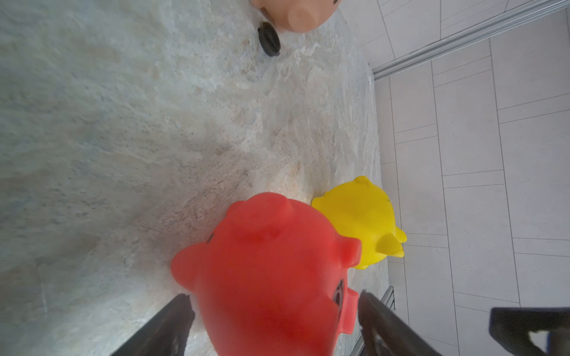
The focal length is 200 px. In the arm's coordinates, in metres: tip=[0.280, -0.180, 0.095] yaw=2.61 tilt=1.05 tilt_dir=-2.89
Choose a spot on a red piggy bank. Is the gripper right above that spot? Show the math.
Red piggy bank: at (264, 275)
Going straight down, the gripper lands at: (276, 299)
Gap right in the picture ≈ -0.004 m
Gap up in the picture ≈ 0.010 m
Picture right, in the arm's axes = (cos(yaw), sin(yaw)) = (cos(2.61), sin(2.61)) = (-0.862, 0.507)
Picture up, in the arm's axes = (-sin(yaw), cos(yaw)) = (-0.507, -0.862)
Move = gap right × picture right + gap up × picture up = -0.004 × (-0.862, 0.507) + 0.010 × (-0.507, -0.862) = (-0.002, -0.011) m
Goal = tip + move = (0.280, -0.180) + (-0.002, -0.011) = (0.278, -0.191) m
Distance to move = √((-0.002)² + (-0.011)²) = 0.011 m
Lined up (within 0.02 m)? 0.011 < 0.02, so yes
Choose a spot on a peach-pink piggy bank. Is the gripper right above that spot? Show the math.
Peach-pink piggy bank: at (294, 15)
Going straight down, the gripper lands at: (276, 299)
Gap right in the picture ≈ 0.066 m
Gap up in the picture ≈ 0.236 m
Picture right, in the arm's axes = (cos(yaw), sin(yaw)) = (cos(2.61), sin(2.61)) = (-0.862, 0.507)
Picture up, in the arm's axes = (-sin(yaw), cos(yaw)) = (-0.507, -0.862)
Move = gap right × picture right + gap up × picture up = 0.066 × (-0.862, 0.507) + 0.236 × (-0.507, -0.862) = (-0.177, -0.170) m
Goal = tip + move = (0.280, -0.180) + (-0.177, -0.170) = (0.103, -0.350) m
Distance to move = √((-0.177)² + (-0.170)²) = 0.245 m
Lined up (within 0.02 m)? 0.245 ≥ 0.02, so no
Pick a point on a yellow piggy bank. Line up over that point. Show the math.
Yellow piggy bank: at (355, 205)
Going straight down, the gripper lands at: (276, 299)
Gap right in the picture ≈ 0.194 m
Gap up in the picture ≈ 0.058 m
Picture right, in the arm's axes = (cos(yaw), sin(yaw)) = (cos(2.61), sin(2.61)) = (-0.862, 0.507)
Picture up, in the arm's axes = (-sin(yaw), cos(yaw)) = (-0.507, -0.862)
Move = gap right × picture right + gap up × picture up = 0.194 × (-0.862, 0.507) + 0.058 × (-0.507, -0.862) = (-0.197, 0.048) m
Goal = tip + move = (0.280, -0.180) + (-0.197, 0.048) = (0.083, -0.132) m
Distance to move = √((-0.197)² + 0.048²) = 0.203 m
Already lined up (within 0.02 m)? 0.203 ≥ 0.02, so no
